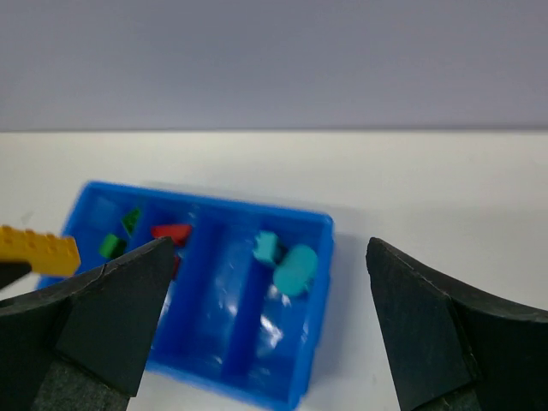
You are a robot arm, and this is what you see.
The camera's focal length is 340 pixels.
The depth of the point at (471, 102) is 0.412 meters.
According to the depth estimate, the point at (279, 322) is 0.412 meters from the camera.
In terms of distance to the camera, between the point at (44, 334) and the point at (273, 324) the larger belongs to the point at (273, 324).
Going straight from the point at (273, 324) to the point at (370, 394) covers 0.131 meters.
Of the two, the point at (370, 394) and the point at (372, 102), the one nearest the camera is the point at (370, 394).
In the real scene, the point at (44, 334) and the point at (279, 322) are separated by 0.364 meters, point to point.
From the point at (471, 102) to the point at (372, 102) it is 0.120 meters.
